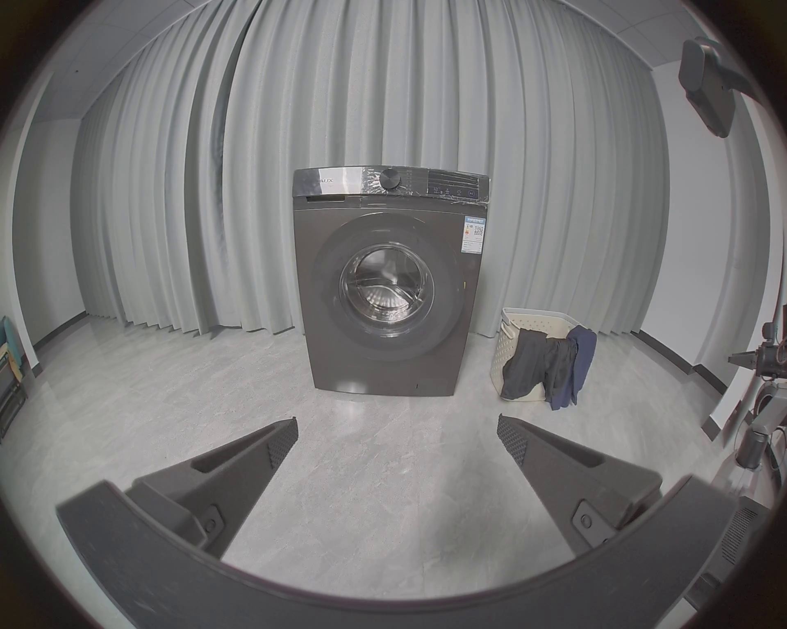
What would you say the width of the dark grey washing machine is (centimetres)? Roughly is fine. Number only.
58
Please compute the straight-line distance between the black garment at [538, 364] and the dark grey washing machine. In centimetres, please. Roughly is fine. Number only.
62
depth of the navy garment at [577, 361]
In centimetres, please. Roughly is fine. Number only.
66
